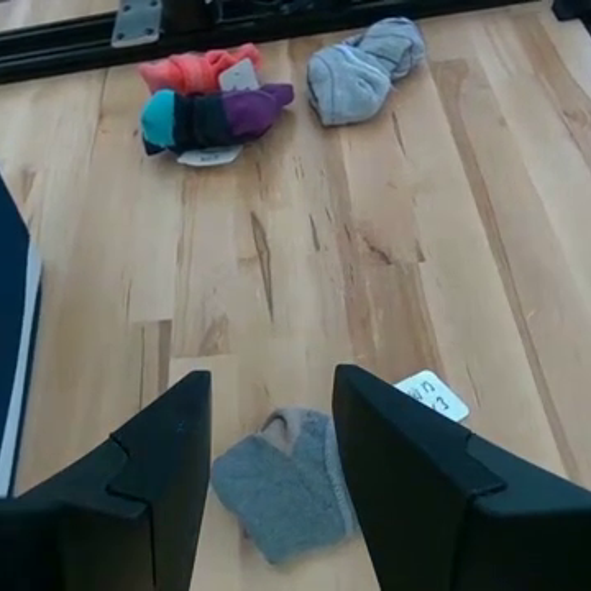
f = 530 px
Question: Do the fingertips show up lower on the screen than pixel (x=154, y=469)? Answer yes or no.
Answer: No.

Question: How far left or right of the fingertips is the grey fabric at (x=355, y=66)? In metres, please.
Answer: 0.098 metres to the right, more or less.

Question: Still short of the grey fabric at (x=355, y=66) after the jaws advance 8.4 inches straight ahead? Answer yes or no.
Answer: Yes

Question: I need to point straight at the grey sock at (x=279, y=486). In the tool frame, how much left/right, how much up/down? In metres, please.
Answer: It's 0.017 metres to the right and 0.150 metres down.

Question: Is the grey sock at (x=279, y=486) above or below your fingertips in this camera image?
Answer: The grey sock at (x=279, y=486) appears below the fingertips in the camera image.

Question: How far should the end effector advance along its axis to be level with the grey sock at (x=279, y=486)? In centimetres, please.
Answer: 15.6 centimetres more.

